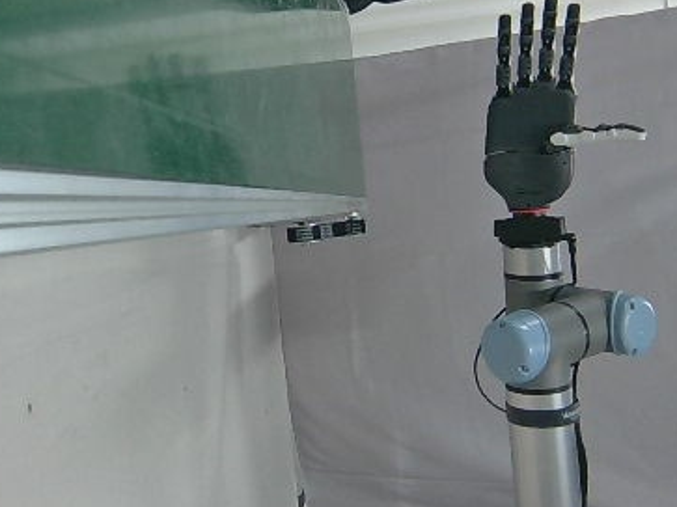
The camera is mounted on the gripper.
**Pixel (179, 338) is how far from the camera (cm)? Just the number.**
96.7

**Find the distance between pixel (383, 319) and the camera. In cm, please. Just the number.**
154.3

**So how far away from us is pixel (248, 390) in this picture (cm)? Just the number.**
127.8

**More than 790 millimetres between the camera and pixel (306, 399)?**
yes

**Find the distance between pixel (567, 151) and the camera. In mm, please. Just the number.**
1130

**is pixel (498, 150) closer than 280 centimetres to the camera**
yes

